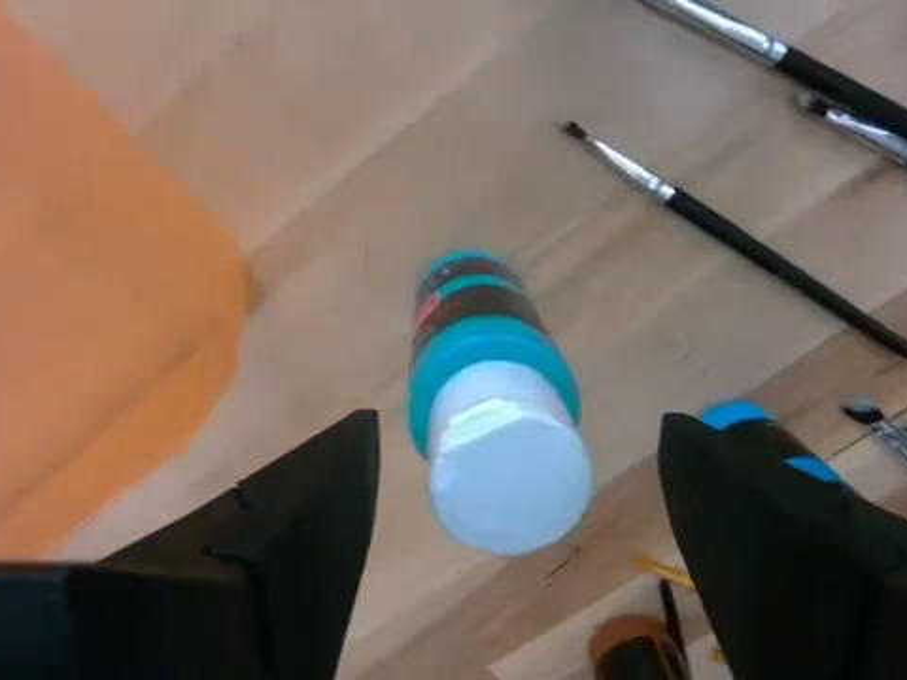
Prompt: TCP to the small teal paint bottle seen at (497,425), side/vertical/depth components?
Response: Travel 0.005 meters left, 0.011 meters up and 0.012 meters back.

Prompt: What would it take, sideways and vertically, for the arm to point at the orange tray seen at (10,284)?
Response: 0.145 meters left and 0.011 meters up, roughly.

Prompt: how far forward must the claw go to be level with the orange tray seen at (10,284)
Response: About 0.077 meters, forward only.

